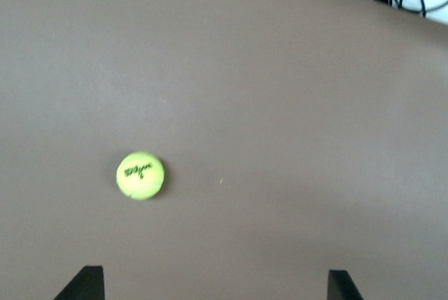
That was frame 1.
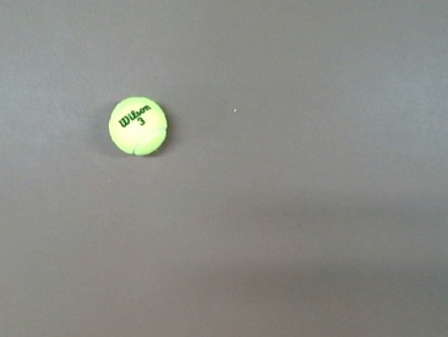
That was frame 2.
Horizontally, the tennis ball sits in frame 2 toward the left.
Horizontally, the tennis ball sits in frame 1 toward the left.
